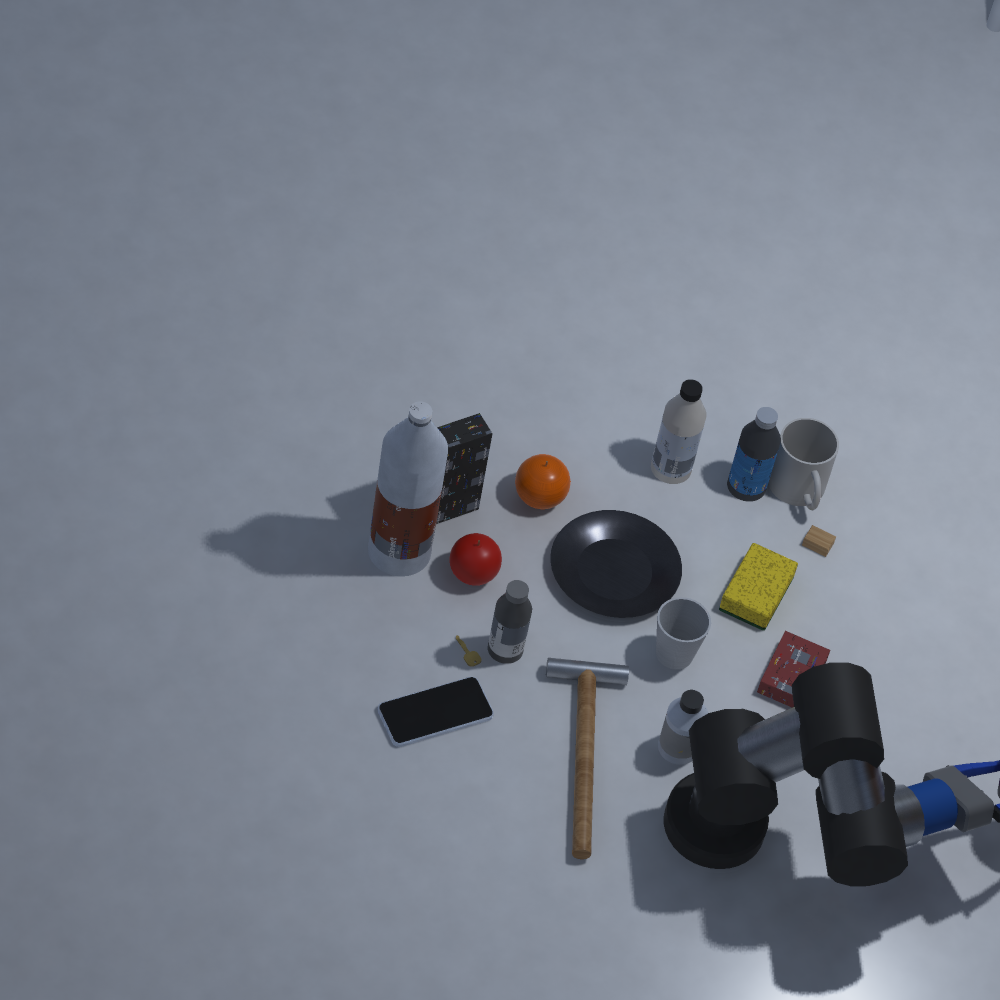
Input: In the real world, how wide is the plate?
Output: Around 0.18 metres.
Input: Confirm or deny: the mug at [804, 462] is wider than 0.13 metres. Answer yes or no.
Output: No.
Input: What's the overall length of the mug at [804, 462]?
Output: Around 0.13 metres.
